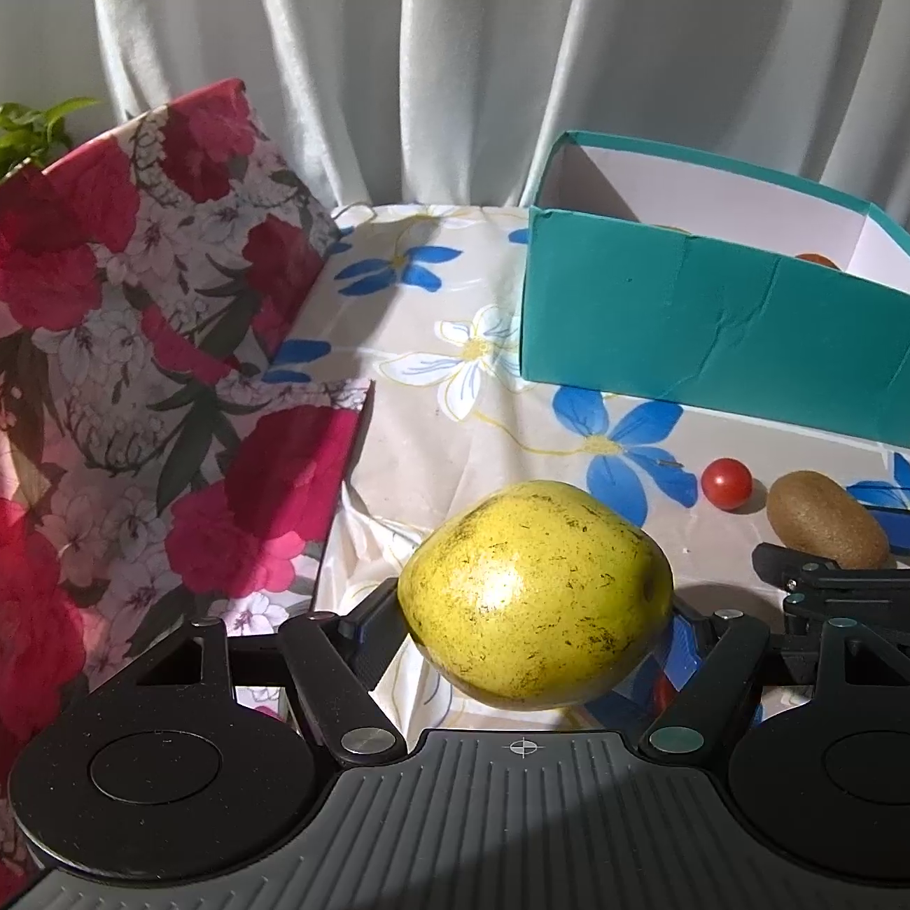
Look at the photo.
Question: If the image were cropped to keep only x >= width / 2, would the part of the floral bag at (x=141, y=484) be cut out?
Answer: yes

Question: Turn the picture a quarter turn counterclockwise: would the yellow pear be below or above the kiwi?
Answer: below

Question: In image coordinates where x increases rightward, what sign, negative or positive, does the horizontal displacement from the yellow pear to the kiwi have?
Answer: positive

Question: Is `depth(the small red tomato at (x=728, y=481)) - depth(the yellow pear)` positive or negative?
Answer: positive

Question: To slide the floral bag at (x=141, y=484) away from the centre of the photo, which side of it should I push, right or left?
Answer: right

